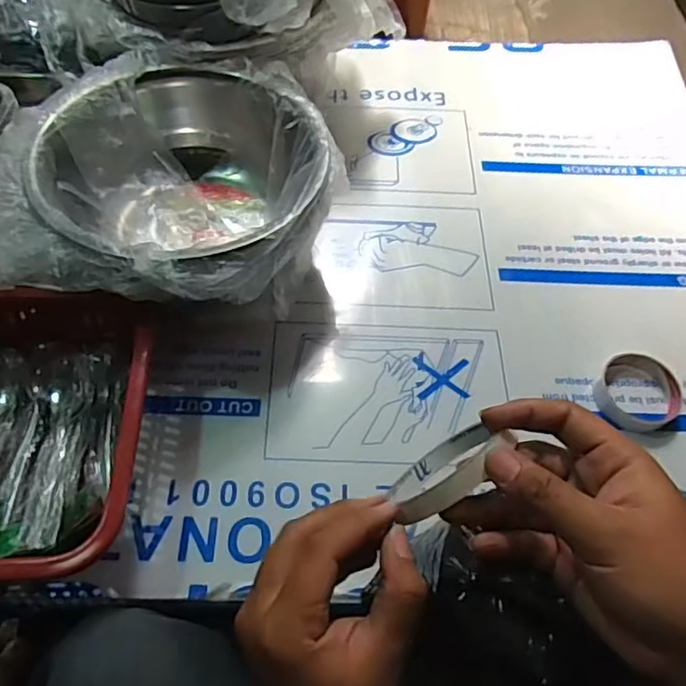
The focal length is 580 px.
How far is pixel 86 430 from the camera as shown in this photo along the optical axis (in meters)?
0.536

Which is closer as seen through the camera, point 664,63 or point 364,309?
point 364,309

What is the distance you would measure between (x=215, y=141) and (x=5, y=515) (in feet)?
1.350

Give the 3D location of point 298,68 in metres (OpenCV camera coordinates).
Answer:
(-0.051, -0.315, 0.671)

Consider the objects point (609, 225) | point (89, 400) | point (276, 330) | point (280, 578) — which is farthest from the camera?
point (609, 225)

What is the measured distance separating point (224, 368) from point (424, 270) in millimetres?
260

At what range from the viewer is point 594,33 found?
5.527 feet

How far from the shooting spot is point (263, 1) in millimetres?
607

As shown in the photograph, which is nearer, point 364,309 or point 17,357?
point 17,357

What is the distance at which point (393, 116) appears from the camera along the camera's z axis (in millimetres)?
820

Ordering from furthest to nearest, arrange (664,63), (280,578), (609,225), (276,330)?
(664,63) → (609,225) → (276,330) → (280,578)

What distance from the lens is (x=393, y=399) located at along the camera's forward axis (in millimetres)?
595

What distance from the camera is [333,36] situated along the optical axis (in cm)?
69.5

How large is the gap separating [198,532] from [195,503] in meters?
0.026

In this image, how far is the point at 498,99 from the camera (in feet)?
2.818

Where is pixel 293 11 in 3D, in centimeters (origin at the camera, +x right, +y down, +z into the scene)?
(-5.3, -35.9, 63.3)

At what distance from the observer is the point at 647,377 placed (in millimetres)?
614

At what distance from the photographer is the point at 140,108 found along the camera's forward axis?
63.2 cm

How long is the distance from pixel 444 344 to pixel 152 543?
0.351 meters

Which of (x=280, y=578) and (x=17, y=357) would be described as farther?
(x=17, y=357)

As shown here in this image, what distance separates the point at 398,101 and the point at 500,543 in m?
0.705

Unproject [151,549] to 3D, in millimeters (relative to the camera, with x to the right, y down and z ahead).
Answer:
(-166, 179, 507)

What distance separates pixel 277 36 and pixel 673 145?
1.775ft
